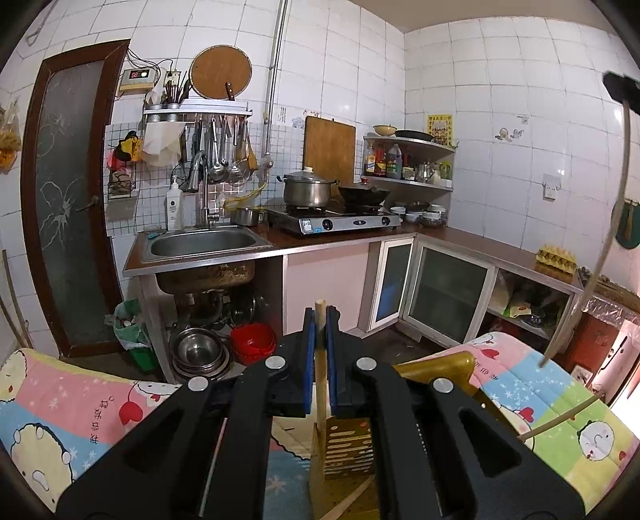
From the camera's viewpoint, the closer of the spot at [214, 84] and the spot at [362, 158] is the spot at [214, 84].
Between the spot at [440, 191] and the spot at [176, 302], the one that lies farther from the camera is the spot at [440, 191].
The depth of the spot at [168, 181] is 1.08 m.
